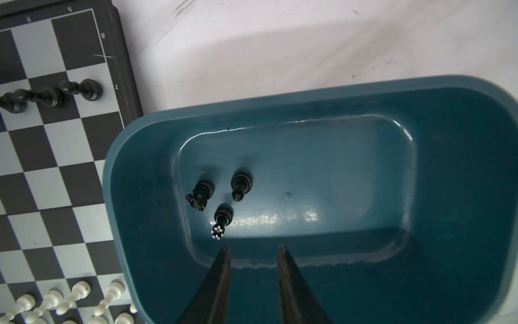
Swiping the pawn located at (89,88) away from the gripper: left or right, from the camera's view? Left.
If only the left half of the picture were kept, would the part of the board located at (62,41) be cropped out? No.
